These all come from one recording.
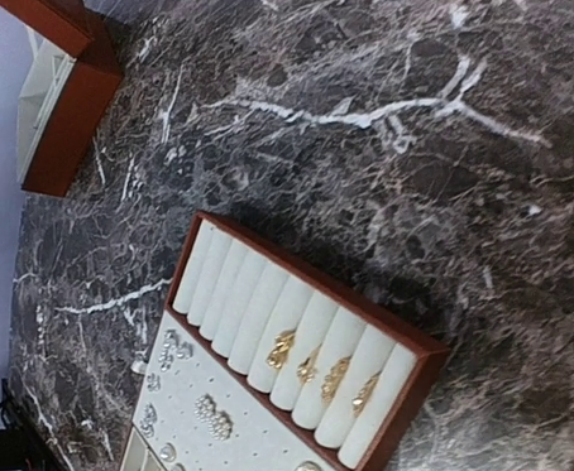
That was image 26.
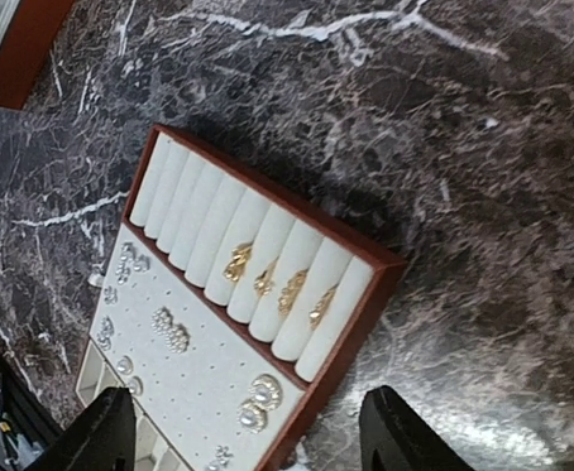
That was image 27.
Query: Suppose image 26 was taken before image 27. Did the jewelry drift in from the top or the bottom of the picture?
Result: the bottom
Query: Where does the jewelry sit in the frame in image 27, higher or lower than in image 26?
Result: higher
